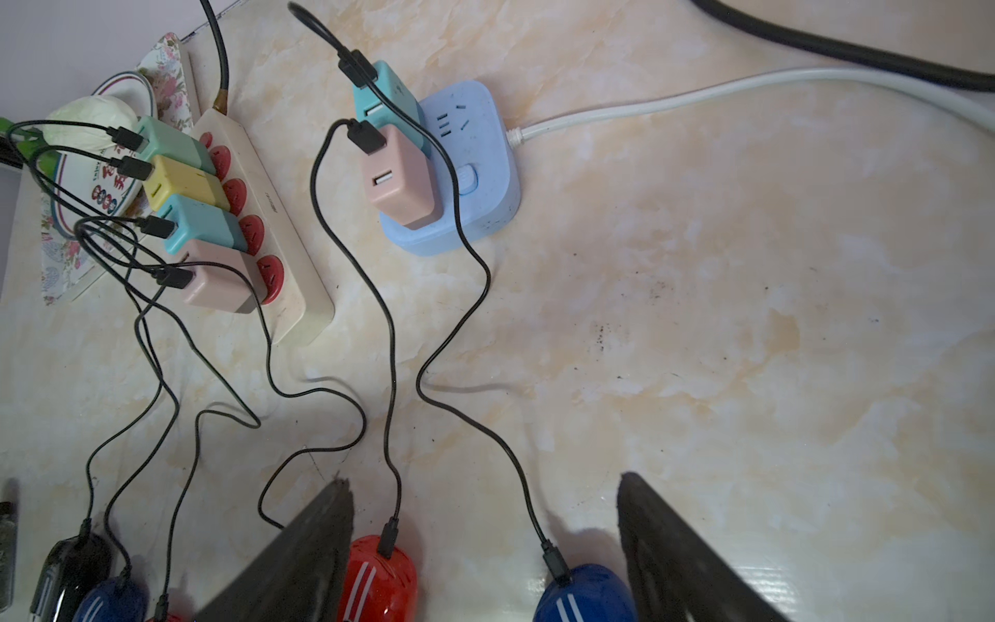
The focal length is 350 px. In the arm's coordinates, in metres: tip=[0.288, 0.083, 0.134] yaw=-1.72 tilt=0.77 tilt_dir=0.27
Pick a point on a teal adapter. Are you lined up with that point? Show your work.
Teal adapter: pixel (368, 100)
Where the gripper would land, going straight down: (563, 438)
Gap right in the image: about -0.089 m
Gap up in the image: about 0.178 m
Image right, in the arm's axes = (cos(yaw), sin(yaw)) = (cos(-1.72), sin(-1.72)) = (-0.149, -0.989)
Image up, in the arm's axes = (-sin(yaw), cos(yaw)) = (0.989, -0.149)
Move = gap right * image right + gap up * image up = -0.089 * (-0.149, -0.989) + 0.178 * (0.989, -0.149) = (0.189, 0.061) m
Goal = tip + move = (0.288, 0.083) + (0.189, 0.061) = (0.477, 0.144) m
Distance to move = sqrt(0.189^2 + 0.061^2) = 0.199 m
Lined up (within 0.02 m)? 0.199 >= 0.02, so no
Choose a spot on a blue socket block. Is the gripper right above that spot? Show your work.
Blue socket block: pixel (202, 221)
Where the gripper would land, going straight down: (563, 438)
Gap right in the image: about -0.244 m
Gap up in the image: about 0.136 m
Image right, in the arm's axes = (cos(yaw), sin(yaw)) = (cos(-1.72), sin(-1.72)) = (-0.149, -0.989)
Image up, in the arm's axes = (-sin(yaw), cos(yaw)) = (0.989, -0.149)
Move = gap right * image right + gap up * image up = -0.244 * (-0.149, -0.989) + 0.136 * (0.989, -0.149) = (0.171, 0.221) m
Goal = tip + move = (0.288, 0.083) + (0.171, 0.221) = (0.459, 0.304) m
Distance to move = sqrt(0.171^2 + 0.221^2) = 0.279 m
Lined up (within 0.02 m)? 0.279 >= 0.02, so no
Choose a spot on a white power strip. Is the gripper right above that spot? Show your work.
White power strip: pixel (298, 309)
Where the gripper would land, going straight down: (563, 438)
Gap right in the image: about -0.187 m
Gap up in the image: about 0.079 m
Image right, in the arm's axes = (cos(yaw), sin(yaw)) = (cos(-1.72), sin(-1.72)) = (-0.149, -0.989)
Image up, in the arm's axes = (-sin(yaw), cos(yaw)) = (0.989, -0.149)
Move = gap right * image right + gap up * image up = -0.187 * (-0.149, -0.989) + 0.079 * (0.989, -0.149) = (0.106, 0.173) m
Goal = tip + move = (0.288, 0.083) + (0.106, 0.173) = (0.394, 0.256) m
Distance to move = sqrt(0.106^2 + 0.173^2) = 0.203 m
Lined up (within 0.02 m)? 0.203 >= 0.02, so no
